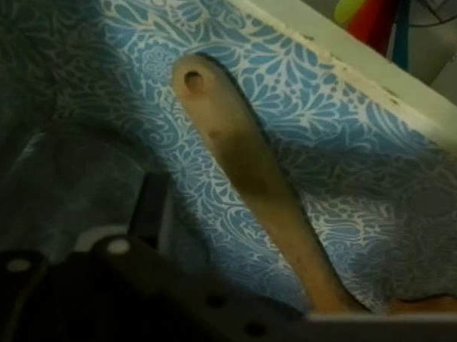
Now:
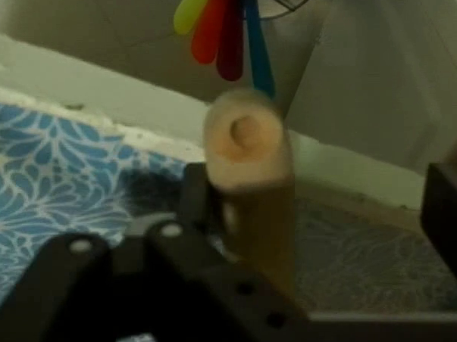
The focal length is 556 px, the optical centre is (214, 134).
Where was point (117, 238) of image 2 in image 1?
[293, 148]
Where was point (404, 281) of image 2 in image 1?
out of view
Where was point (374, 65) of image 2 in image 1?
out of view
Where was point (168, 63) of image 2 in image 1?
hidden
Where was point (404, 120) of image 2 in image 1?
out of view
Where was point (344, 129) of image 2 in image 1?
out of view
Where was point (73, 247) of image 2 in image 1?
on the gripper
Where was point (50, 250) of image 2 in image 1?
on the gripper
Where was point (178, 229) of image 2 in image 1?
on the gripper
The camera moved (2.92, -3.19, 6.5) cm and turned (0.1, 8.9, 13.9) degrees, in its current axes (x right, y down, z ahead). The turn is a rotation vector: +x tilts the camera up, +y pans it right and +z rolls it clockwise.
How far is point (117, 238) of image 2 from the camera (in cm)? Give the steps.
Match in image 1: (293, 148)
Lens distortion: small
With the camera's turn undone = (293, 148) rotated by (-0.1, -8.9, -13.9) degrees = (208, 140)
Disparity in y = 140 - 238 = -98 px
Pixels from centre = 140 - 134 = 6 px
Depth = (focal length * move down - pixels from centre * move ahead) / disparity = (556 * (-3.19) - 6 * 6.5) / (-98) = (-1773.64 - 39) / (-98) = -1812.64 / (-98) = 18.5 cm
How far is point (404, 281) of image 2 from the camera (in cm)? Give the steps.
Match in image 1: out of view, so can't triangulate
Estimated depth ~ 22.0 cm
